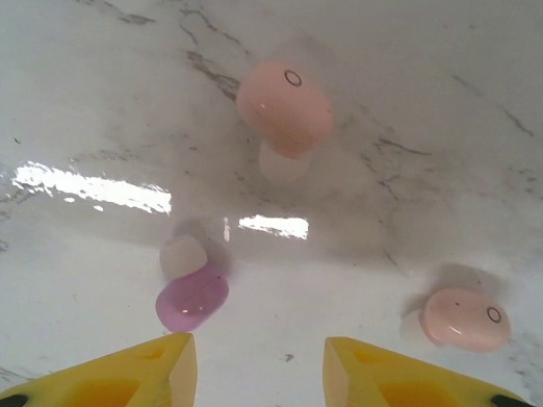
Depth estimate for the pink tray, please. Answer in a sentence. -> I can't see the pink tray here.
Let me know the depth of the spot at pixel (459, 35). Answer in a sentence. -> The distance from the camera to the spot at pixel (459, 35) is 88 mm.
Do you have the purple earbud in sight? Reply YES or NO. -> YES.
Please tell me the depth of the spot at pixel (223, 74) as seen from the camera. Answer in a sentence. -> The depth at the spot at pixel (223, 74) is 93 mm.
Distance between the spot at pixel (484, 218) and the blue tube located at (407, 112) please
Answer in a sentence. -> I can't answer that: there isn't a blue tube in the photo.
